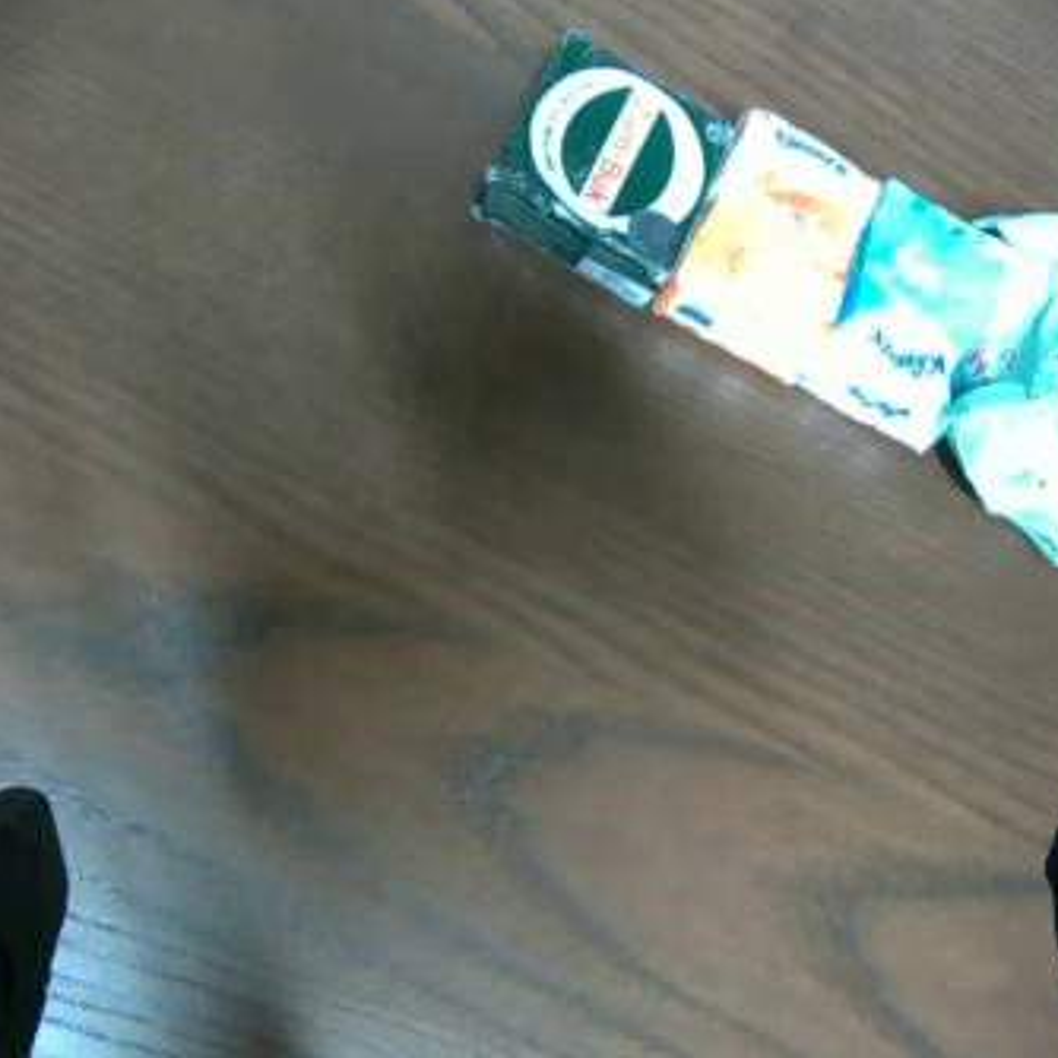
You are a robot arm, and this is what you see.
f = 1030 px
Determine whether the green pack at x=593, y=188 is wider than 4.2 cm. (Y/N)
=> Y.
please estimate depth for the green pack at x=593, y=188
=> The green pack at x=593, y=188 sits about 30.4 cm away.
